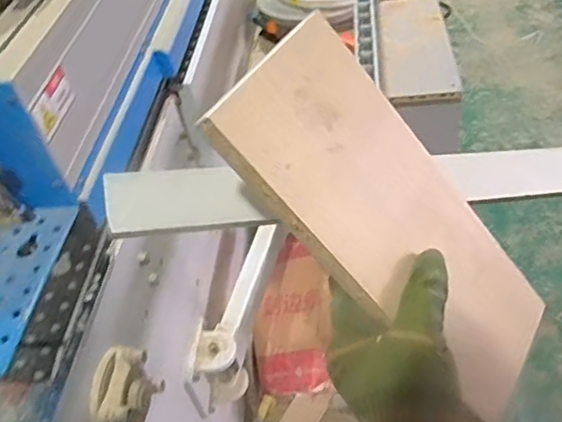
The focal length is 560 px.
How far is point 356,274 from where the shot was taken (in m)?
0.346

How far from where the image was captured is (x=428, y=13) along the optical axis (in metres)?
1.783

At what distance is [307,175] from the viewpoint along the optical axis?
340mm

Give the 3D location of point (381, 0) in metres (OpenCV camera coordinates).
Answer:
(0.324, -0.673, 1.794)

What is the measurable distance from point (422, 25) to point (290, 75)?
154.2 centimetres

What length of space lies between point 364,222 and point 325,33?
124 millimetres

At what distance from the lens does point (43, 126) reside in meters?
0.654

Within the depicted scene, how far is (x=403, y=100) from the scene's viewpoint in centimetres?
144.9

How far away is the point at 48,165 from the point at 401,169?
461mm

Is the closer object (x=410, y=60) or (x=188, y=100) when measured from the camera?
(x=188, y=100)

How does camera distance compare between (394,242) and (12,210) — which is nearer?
(394,242)

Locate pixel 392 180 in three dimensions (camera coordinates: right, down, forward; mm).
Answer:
(76, -21, 379)

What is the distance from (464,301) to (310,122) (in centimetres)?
17.1

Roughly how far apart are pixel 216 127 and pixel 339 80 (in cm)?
10.0

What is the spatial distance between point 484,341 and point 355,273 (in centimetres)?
12.9

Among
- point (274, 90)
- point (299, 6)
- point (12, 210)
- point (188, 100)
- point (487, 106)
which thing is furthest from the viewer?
point (487, 106)

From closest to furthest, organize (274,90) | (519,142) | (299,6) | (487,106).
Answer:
(274,90)
(299,6)
(519,142)
(487,106)

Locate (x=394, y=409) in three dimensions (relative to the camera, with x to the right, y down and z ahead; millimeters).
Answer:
(64, 111, 313)

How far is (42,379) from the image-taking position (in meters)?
0.657

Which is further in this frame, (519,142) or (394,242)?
(519,142)

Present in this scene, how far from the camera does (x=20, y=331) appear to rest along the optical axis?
610 millimetres

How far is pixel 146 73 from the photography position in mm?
981

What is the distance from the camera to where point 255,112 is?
327mm
